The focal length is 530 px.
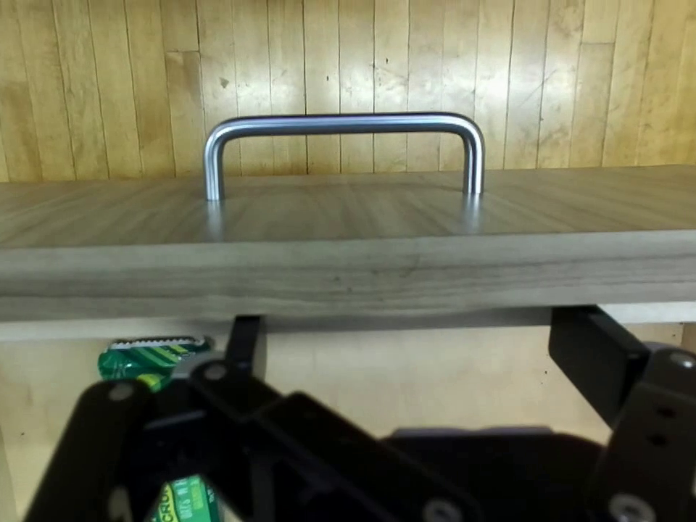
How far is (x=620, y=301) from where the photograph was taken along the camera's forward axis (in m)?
0.15

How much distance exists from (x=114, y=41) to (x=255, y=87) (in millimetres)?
240

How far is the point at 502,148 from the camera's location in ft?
3.15

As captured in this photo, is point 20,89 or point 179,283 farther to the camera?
point 20,89

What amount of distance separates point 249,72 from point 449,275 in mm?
832

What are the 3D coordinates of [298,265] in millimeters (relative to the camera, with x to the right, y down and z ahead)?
(-14, 1, 144)

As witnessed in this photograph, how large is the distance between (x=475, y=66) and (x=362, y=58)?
0.19m

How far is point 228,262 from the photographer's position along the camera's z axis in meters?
0.14

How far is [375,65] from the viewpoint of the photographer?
0.91 meters

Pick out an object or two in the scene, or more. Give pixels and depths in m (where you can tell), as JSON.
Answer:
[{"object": "open drawer", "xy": [364, 385]}, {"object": "wooden floor", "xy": [335, 66], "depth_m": 0.903}, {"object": "metal handle", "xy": [342, 125]}, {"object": "green packet", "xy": [154, 362]}]

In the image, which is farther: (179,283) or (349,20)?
(349,20)

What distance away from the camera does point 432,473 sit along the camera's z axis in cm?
7.9

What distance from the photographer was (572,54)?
3.060ft

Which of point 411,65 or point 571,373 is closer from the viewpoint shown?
point 571,373

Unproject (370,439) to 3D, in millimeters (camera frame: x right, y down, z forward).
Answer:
(4, 30, 89)

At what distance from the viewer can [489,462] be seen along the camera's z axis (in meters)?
0.09

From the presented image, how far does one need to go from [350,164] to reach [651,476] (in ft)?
2.88

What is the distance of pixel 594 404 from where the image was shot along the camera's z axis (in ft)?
0.47
